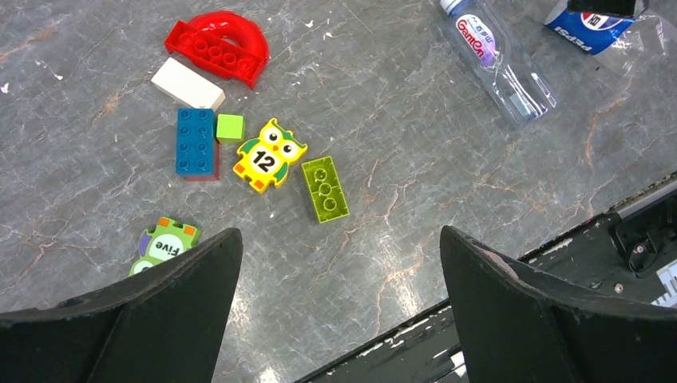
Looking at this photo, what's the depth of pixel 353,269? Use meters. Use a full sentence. Pixel 353,269 sits 0.365 meters from the camera.
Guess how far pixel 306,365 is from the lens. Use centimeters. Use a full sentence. Relative to the camera, pixel 306,365 sits at a depth of 34.2 centimeters.
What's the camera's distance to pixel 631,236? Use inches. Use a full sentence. The range from the camera to pixel 631,236 is 16.4 inches.
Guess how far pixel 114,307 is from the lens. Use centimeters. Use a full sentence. From where the picture was taken, pixel 114,307 is about 6.9 centimeters away.
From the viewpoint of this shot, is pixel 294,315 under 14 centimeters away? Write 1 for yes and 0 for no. 0
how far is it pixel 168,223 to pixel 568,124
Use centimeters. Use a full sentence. Measured point to point, pixel 168,223 and pixel 568,124 are 48.5 centimeters apart.
